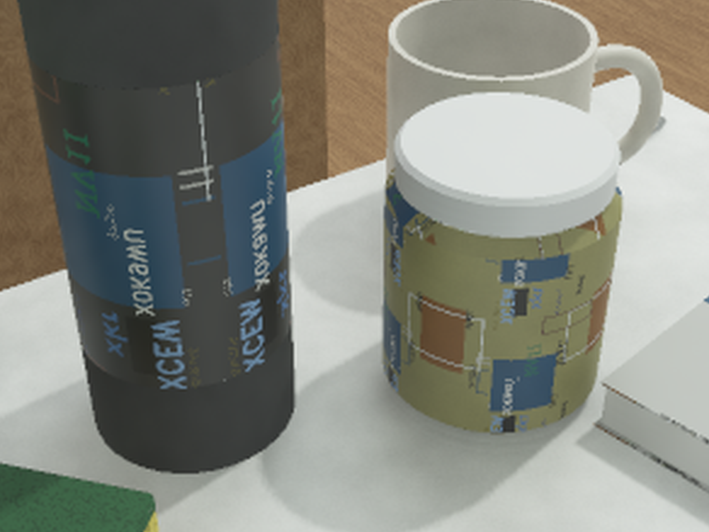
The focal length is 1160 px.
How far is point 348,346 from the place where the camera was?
1.525 feet

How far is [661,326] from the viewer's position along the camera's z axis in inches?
18.67

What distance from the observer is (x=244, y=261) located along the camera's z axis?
367 mm

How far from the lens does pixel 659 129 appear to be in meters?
0.60

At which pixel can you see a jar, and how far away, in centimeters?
[498, 258], 37.2 centimeters

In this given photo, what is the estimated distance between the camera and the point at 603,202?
1.248ft

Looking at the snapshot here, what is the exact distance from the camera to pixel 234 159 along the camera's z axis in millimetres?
344

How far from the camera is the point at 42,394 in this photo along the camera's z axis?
0.44 m

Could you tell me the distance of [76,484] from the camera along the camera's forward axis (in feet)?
1.15
